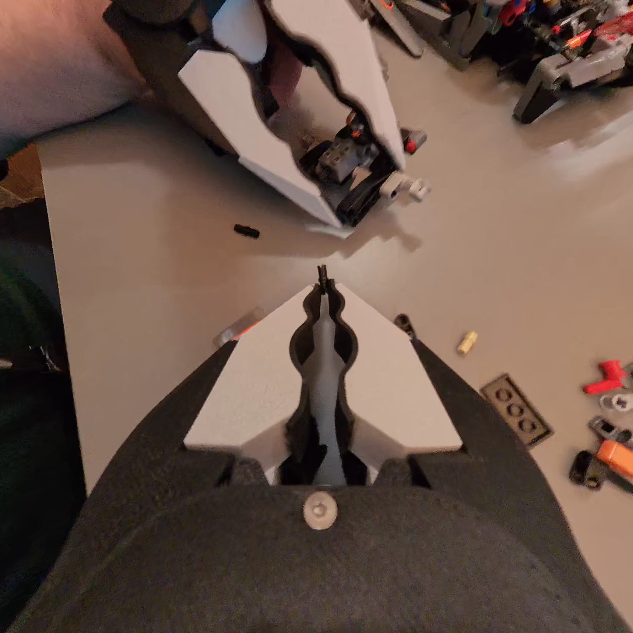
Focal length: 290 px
> How far from the camera would you say the spot at pixel (146, 421) is? Measure in m.
0.070 m.
> How far is the spot at pixel (64, 617) away from the spot at pixel (27, 586)? Measure in m.
0.190 m.
> Need the closer of the spot at pixel (64, 617) and the spot at pixel (536, 173) to the camera.
The spot at pixel (64, 617).
